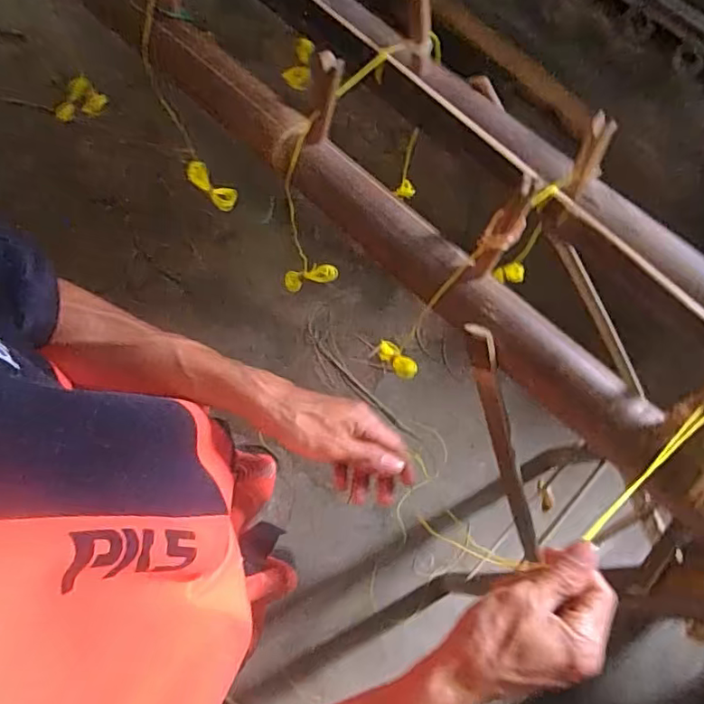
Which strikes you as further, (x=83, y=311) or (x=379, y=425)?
(x=379, y=425)

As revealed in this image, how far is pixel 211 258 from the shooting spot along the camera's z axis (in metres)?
1.43

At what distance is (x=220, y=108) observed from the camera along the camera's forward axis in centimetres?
50.4

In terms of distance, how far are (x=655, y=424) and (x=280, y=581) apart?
13.94 inches

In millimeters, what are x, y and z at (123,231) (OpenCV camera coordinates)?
(-577, -302, 1419)

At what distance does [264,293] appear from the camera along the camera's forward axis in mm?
1385

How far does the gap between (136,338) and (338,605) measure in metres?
0.98

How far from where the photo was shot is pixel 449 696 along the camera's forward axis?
0.932 feet

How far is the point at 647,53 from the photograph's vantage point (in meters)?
1.34

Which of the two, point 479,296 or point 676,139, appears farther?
point 676,139

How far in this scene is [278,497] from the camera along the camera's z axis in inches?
48.66

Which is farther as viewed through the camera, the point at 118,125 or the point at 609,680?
the point at 118,125

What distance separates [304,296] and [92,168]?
61.3 centimetres

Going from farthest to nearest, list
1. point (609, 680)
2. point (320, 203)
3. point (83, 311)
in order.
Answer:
point (609, 680), point (320, 203), point (83, 311)

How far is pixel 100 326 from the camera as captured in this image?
379 mm

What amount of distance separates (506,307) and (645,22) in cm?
123.6

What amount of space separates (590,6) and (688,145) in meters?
0.40

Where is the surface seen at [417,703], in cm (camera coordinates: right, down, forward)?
(3.5, 18.6, 28.7)

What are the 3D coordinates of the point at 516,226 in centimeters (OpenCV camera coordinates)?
(11.5, -8.8, 39.9)

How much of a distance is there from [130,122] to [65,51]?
21.0 cm

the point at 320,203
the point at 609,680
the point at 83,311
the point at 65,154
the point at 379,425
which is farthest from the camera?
the point at 65,154

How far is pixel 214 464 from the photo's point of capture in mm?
393

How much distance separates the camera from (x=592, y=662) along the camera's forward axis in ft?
0.94
